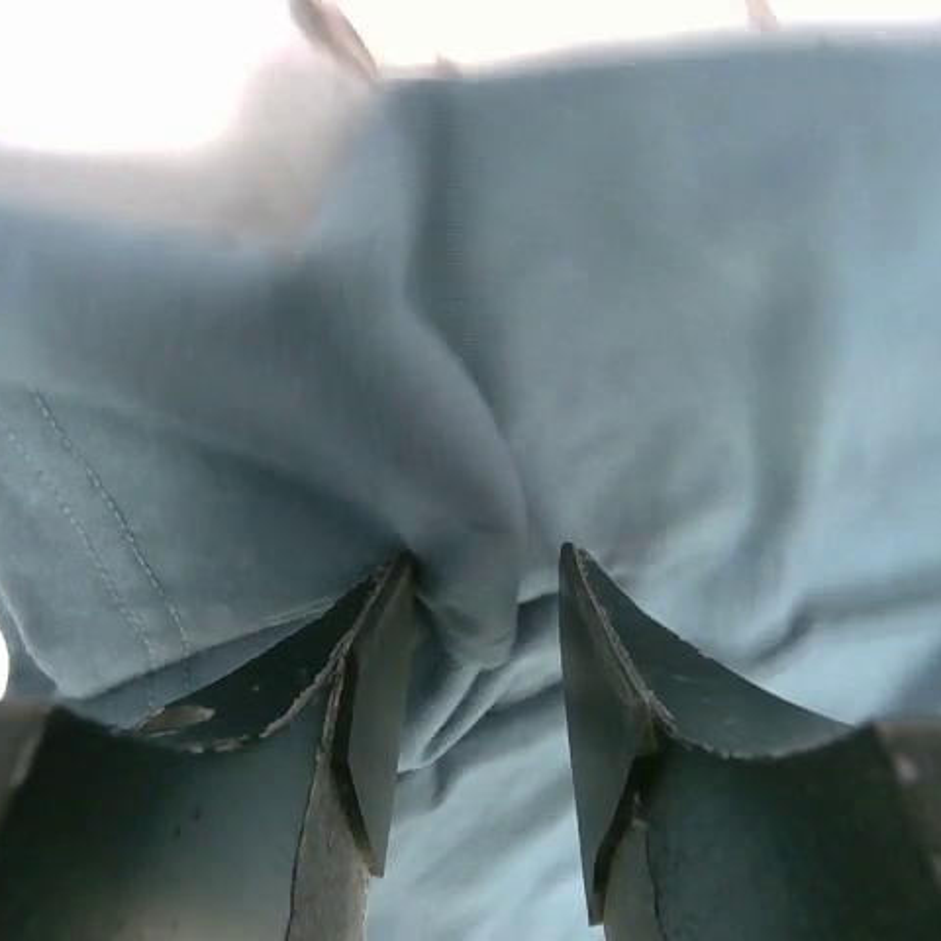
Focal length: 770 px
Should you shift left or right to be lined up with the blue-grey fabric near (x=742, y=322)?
I'm going with right.
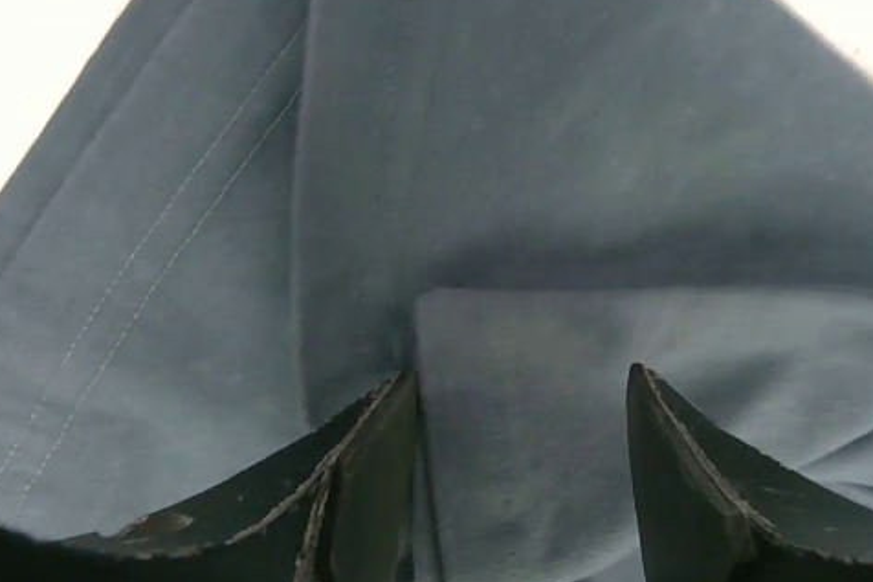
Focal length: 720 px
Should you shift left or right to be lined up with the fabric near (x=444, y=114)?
I'm going with left.
